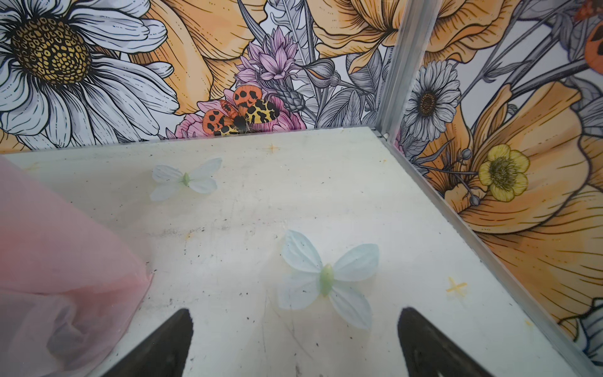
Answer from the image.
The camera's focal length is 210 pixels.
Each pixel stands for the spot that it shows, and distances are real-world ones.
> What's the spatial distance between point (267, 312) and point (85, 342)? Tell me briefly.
Roughly 135 mm.
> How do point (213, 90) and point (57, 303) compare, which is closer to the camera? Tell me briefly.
The closer one is point (57, 303).
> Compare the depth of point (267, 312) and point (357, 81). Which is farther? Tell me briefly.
Point (357, 81) is more distant.
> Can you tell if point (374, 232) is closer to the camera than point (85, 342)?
No.
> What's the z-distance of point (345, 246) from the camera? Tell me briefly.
It's about 234 mm away.
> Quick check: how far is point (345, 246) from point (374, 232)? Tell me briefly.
42 mm
